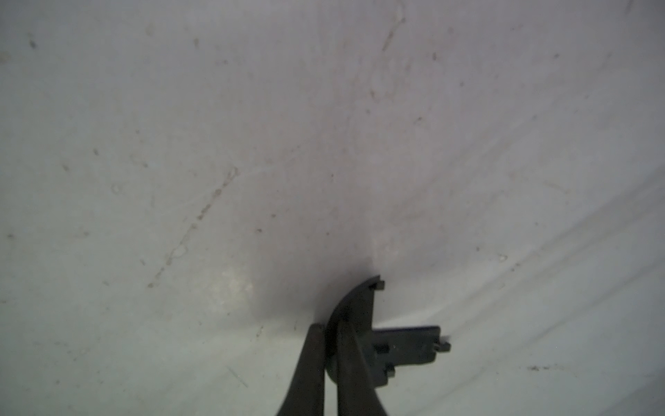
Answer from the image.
Prompt: How far is the curved cover located at x=363, y=313 to the table located at x=180, y=144?
(A) 8.7 cm
(B) 30.1 cm
(C) 16.2 cm
Response: (A) 8.7 cm

Prompt: quick check: the table located at x=180, y=144 or the curved cover located at x=363, y=313 closer to cam?
(A) the table
(B) the curved cover
Response: (A) the table

Prompt: What is the direct line distance between the spot at x=407, y=310 and the spot at x=206, y=203?
(A) 8.9 cm
(B) 4.2 cm
(C) 18.7 cm
Response: (A) 8.9 cm

Prompt: Find the depth of the spot at x=206, y=203.
(A) 17.6 cm
(B) 11.8 cm
(C) 7.9 cm
Response: (C) 7.9 cm

Prompt: Of the two, the spot at x=407, y=310 and the spot at x=205, y=96, which one is farther back?
(A) the spot at x=205, y=96
(B) the spot at x=407, y=310
Response: (B) the spot at x=407, y=310

